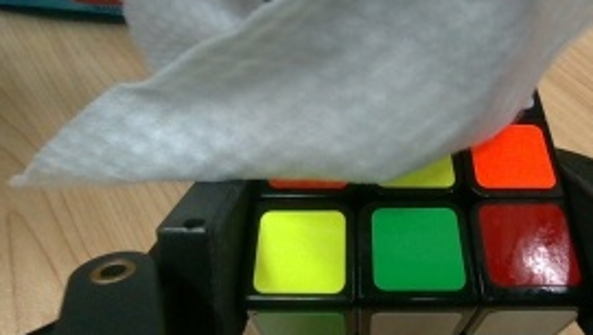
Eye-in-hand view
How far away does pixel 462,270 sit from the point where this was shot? 6.6 cm or so.
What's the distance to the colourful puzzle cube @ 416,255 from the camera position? The depth is 6.8 cm.
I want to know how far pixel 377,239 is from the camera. Looks like 7.0 cm.
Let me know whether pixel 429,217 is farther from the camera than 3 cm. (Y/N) Y
